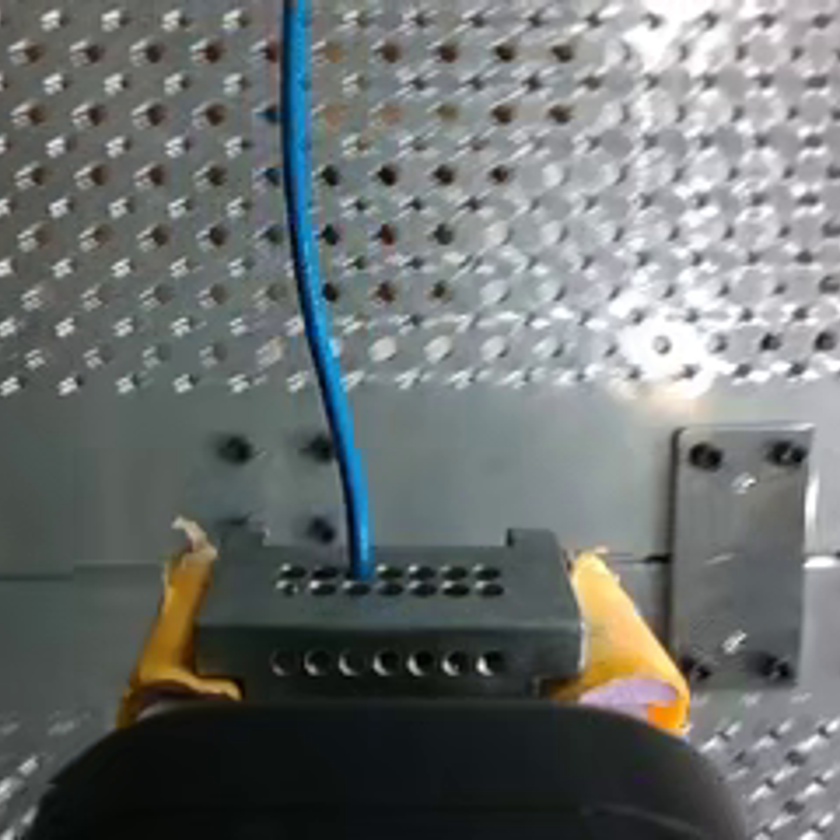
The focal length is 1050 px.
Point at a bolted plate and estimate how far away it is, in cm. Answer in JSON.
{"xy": [743, 540], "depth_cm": 39.0}
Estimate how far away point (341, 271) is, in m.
0.370
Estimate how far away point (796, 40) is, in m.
0.366
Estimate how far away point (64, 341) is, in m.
0.368
